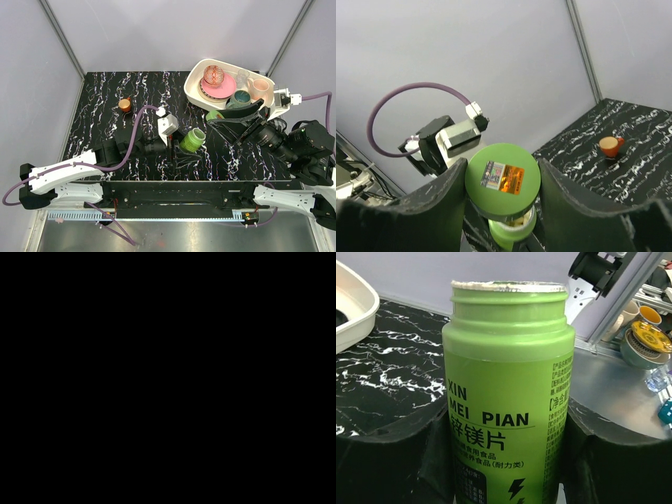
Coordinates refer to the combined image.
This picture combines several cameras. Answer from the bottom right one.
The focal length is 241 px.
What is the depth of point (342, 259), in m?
0.697
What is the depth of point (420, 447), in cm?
7.2
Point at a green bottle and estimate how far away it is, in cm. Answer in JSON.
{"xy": [508, 369], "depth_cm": 7.4}
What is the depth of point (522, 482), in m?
0.090
